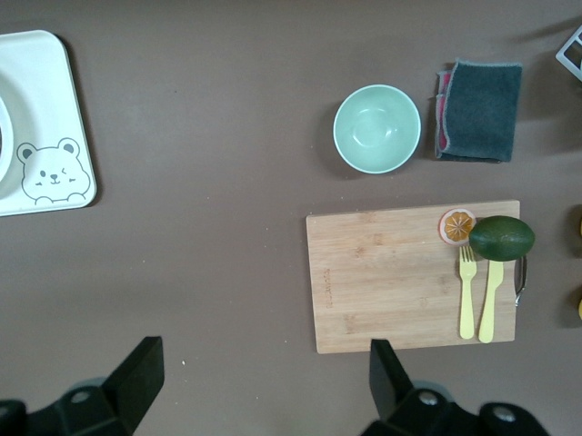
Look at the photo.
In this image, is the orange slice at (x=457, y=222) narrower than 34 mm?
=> no
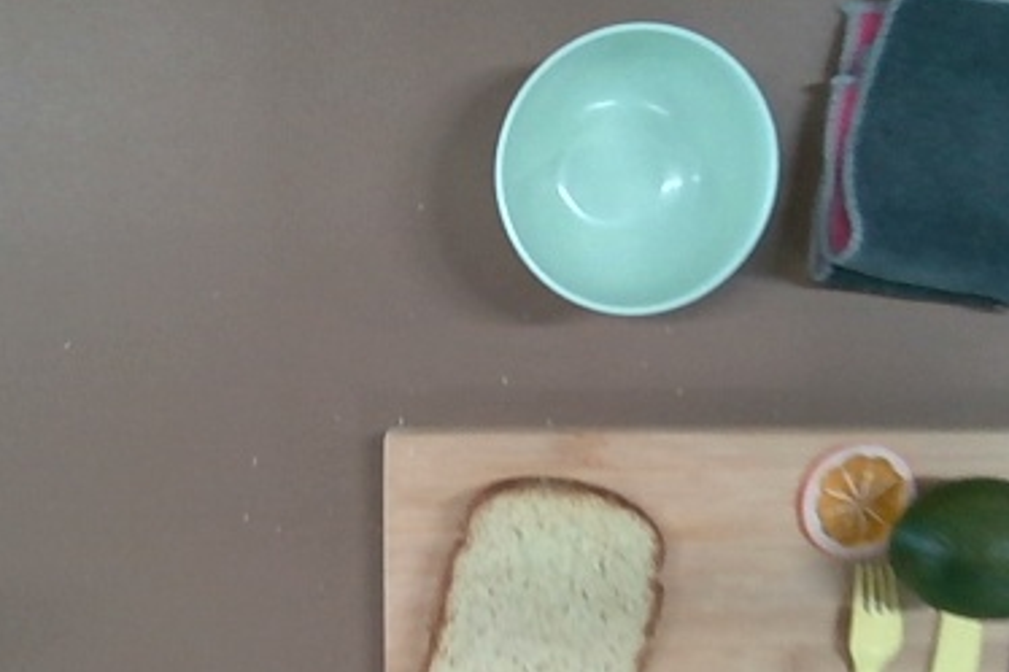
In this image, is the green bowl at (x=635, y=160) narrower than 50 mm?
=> no
